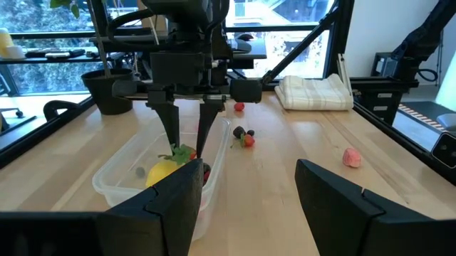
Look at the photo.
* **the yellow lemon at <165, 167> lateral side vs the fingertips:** left
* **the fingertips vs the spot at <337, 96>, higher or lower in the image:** lower
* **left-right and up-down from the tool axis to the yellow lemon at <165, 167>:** left by 3.8 in, down by 3.7 in
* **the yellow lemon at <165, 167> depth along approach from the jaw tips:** 6.8 in
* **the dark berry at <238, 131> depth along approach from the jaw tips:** 12.9 in
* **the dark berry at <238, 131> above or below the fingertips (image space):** above
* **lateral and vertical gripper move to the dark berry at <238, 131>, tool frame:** right by 0.2 in, down by 4.0 in
